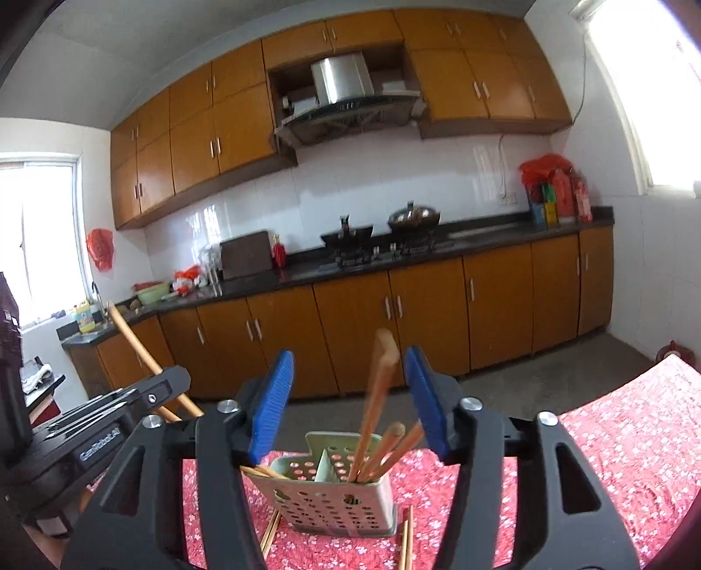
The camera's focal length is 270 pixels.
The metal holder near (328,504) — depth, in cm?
20
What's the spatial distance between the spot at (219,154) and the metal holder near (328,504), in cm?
179
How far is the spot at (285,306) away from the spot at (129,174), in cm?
175
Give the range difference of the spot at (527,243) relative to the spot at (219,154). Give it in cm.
-23
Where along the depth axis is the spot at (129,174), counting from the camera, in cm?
149
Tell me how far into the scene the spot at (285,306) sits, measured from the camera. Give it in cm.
137
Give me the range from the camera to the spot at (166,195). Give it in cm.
151
